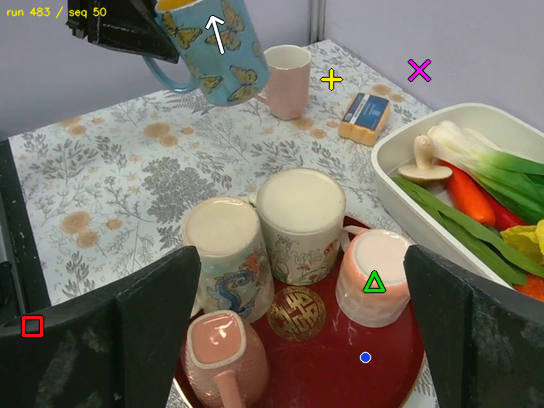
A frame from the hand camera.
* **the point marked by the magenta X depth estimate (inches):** 27.6
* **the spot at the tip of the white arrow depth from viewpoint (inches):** 14.3
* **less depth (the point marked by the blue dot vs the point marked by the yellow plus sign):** point marked by the blue dot
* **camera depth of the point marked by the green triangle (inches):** 14.4
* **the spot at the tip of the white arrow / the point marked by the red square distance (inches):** 14.0
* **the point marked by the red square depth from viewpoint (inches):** 2.9
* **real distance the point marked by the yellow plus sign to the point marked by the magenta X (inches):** 7.1
